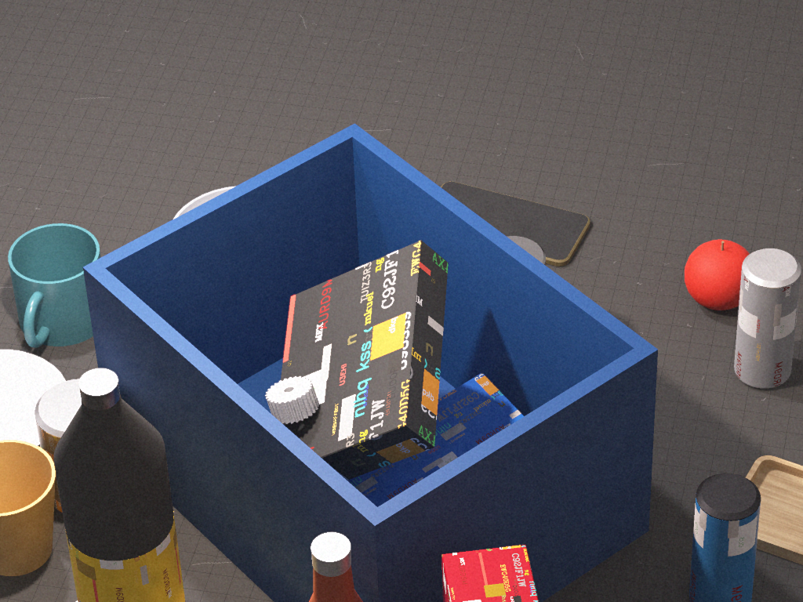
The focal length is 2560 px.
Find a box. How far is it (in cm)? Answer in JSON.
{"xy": [371, 359], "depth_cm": 215.4}
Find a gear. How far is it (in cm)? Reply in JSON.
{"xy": [292, 400], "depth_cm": 214.0}
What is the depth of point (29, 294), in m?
2.420
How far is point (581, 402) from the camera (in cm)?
207.5
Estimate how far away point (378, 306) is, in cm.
218.5
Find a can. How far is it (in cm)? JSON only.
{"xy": [724, 539], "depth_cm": 210.5}
